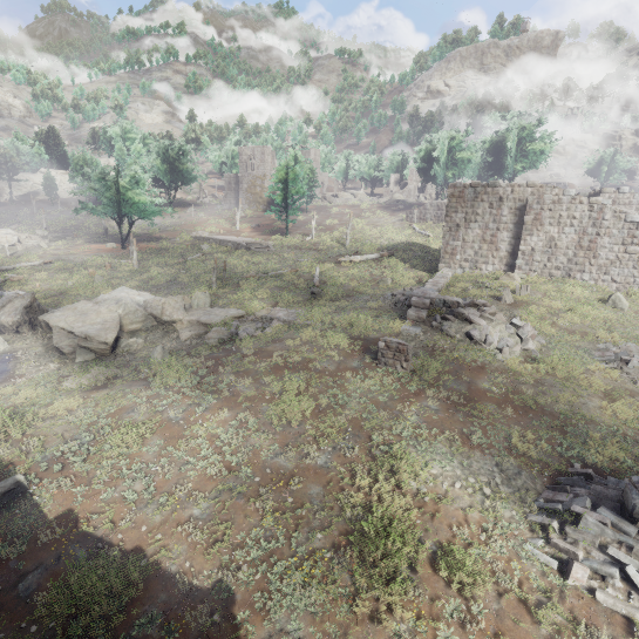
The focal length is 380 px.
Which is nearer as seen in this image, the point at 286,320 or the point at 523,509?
the point at 523,509

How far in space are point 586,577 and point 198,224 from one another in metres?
61.7

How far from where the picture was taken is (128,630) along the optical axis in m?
7.20

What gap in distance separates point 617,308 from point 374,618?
2149cm

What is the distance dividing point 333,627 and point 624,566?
19.9 ft

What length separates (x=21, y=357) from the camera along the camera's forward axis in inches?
718

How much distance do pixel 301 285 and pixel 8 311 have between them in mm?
17354

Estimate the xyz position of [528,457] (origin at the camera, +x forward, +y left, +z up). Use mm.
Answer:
(11359, -6183, -4083)

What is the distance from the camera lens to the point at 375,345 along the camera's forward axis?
16576mm

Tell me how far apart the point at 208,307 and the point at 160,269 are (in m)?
15.6

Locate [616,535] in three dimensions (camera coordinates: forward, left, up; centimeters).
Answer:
(853, -654, -475)

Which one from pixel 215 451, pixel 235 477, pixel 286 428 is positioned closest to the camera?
pixel 235 477

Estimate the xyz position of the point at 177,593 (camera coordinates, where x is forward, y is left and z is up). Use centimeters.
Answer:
(774, 287, -551)

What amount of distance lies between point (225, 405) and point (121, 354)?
27.0ft

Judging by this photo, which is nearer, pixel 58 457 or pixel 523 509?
pixel 523 509

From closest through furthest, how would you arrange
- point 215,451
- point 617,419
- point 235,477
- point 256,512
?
point 256,512, point 235,477, point 215,451, point 617,419

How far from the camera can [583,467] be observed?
11.2 metres

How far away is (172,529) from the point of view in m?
8.89

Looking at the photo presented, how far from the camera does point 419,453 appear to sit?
11222 millimetres

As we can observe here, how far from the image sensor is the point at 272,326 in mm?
19568

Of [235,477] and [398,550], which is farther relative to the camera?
[235,477]

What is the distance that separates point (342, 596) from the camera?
308 inches

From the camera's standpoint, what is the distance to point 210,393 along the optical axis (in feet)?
43.3
